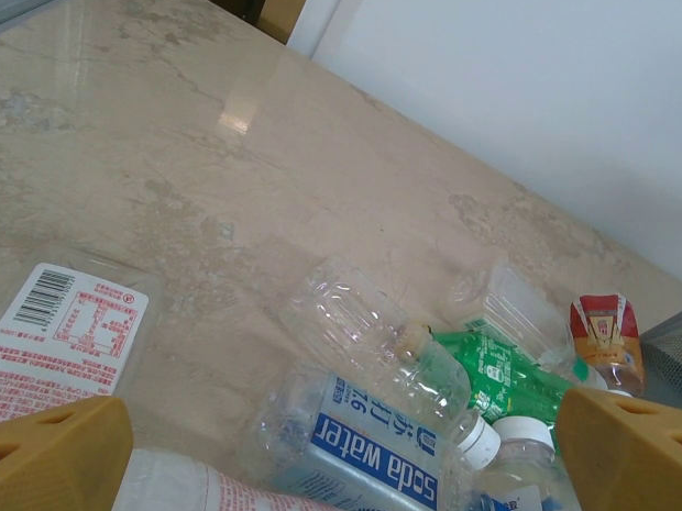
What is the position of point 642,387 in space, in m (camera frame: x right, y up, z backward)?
(0.280, -0.122, -0.397)

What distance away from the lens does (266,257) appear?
328 millimetres

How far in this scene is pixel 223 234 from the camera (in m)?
0.321

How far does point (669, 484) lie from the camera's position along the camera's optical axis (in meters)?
0.062

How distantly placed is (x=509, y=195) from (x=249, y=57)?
40.5 centimetres

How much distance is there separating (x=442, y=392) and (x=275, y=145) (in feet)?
0.917

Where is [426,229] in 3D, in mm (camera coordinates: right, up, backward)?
(91, 28, -463)

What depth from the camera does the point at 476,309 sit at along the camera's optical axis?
0.342 meters

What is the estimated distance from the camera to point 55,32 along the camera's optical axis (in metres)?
0.359

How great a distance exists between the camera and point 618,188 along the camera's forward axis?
26.68 inches

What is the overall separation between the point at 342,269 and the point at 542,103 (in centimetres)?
48.7

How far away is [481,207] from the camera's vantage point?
1.831ft

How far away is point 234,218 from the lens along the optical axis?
336mm

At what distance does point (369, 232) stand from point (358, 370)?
16.6cm

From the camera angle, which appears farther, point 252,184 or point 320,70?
point 320,70

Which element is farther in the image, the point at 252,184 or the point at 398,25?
the point at 398,25

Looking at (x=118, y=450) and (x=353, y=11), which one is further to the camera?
(x=353, y=11)
